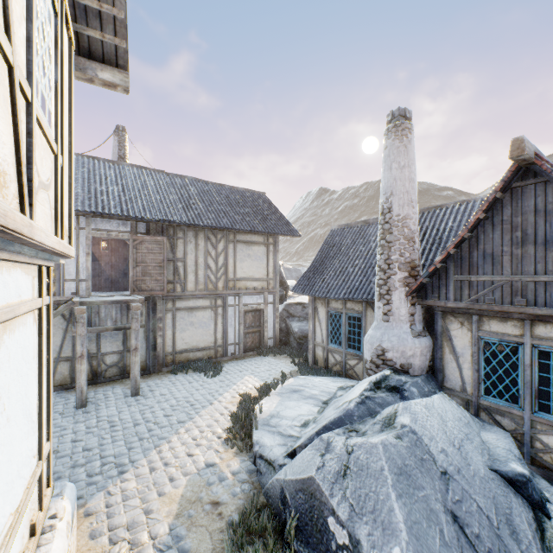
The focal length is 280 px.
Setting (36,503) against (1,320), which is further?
(36,503)

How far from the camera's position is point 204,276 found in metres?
11.9

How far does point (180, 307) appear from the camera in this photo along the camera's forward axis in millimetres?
11305

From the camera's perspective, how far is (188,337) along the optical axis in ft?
37.8

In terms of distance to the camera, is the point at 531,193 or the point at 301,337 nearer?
the point at 531,193

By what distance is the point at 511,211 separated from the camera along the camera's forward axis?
5.40 m

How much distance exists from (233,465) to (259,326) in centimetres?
822

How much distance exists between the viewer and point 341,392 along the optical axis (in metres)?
7.89

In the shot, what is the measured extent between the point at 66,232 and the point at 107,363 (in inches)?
314

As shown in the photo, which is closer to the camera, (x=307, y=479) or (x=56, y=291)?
(x=307, y=479)

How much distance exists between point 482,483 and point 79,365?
9334 mm

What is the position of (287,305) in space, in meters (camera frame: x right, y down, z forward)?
(0.60, 1.60, 15.30)

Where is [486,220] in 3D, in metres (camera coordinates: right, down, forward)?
(4.35, -1.16, 5.73)

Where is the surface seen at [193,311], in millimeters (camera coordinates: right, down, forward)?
(-3501, 1469, 11609)

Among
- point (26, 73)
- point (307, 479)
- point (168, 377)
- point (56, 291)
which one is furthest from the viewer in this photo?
point (168, 377)

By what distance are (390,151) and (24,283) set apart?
777cm

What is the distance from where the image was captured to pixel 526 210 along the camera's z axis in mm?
5207

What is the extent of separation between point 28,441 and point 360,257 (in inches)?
379

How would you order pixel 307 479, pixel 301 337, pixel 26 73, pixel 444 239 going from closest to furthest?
pixel 26 73, pixel 307 479, pixel 444 239, pixel 301 337

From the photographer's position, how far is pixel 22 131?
178 cm

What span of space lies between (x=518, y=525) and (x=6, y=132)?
638 cm

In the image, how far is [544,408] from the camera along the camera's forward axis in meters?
5.12

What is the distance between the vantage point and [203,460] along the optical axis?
5625mm
